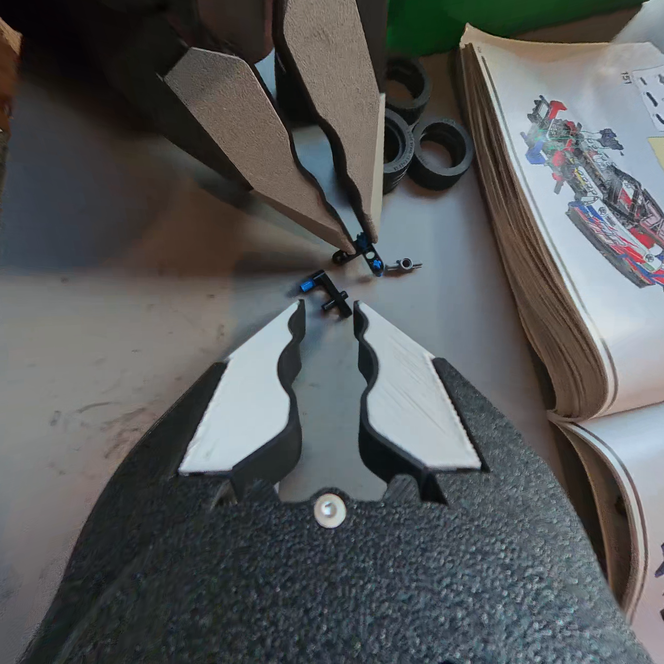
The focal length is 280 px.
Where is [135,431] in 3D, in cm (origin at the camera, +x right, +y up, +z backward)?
(-9.7, -4.9, -13.7)

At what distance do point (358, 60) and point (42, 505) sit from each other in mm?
224

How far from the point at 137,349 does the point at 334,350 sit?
0.10 m

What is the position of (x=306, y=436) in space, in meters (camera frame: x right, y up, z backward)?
(-0.014, -0.056, -0.150)

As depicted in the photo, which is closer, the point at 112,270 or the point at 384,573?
the point at 384,573

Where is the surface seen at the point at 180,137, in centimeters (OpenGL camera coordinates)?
(-5.4, 6.9, -9.9)

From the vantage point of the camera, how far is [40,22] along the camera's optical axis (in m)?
0.15

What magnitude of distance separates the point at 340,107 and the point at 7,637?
255 mm

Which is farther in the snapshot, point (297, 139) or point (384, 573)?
point (297, 139)

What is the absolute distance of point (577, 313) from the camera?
0.474 feet

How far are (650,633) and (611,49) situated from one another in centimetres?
40.7

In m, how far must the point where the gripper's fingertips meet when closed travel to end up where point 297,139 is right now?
0.11

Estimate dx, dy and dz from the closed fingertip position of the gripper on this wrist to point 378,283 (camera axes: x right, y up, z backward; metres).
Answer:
(0.028, 0.015, -0.016)

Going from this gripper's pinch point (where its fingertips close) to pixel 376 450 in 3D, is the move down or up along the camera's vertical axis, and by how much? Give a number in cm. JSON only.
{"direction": "down", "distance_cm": 4.4}

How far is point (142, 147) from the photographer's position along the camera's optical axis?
0.512 feet

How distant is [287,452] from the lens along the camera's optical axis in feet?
0.23

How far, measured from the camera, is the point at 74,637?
39 mm

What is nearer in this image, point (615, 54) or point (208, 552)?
point (208, 552)

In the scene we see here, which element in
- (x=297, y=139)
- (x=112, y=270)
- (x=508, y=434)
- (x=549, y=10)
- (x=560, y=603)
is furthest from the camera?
(x=549, y=10)

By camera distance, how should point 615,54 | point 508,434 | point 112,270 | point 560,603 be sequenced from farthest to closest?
point 615,54 > point 112,270 > point 508,434 > point 560,603

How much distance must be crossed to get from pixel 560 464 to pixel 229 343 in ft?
0.69

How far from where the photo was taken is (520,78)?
0.596 feet

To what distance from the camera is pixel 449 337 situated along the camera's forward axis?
0.17 m

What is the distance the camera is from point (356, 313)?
132mm

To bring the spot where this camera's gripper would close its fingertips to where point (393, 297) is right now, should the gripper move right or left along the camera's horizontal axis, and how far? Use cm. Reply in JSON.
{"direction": "right", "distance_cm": 3.7}

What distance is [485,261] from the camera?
0.599 feet

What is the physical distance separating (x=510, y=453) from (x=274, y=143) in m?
0.13
